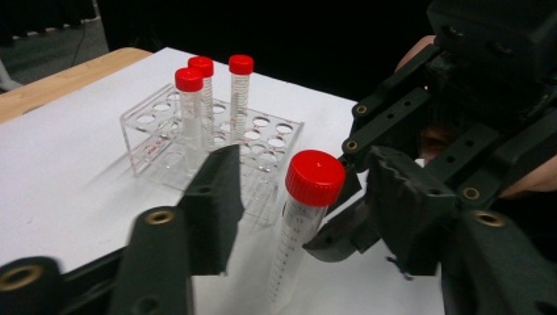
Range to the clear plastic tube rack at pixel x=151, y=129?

About 25.2 cm

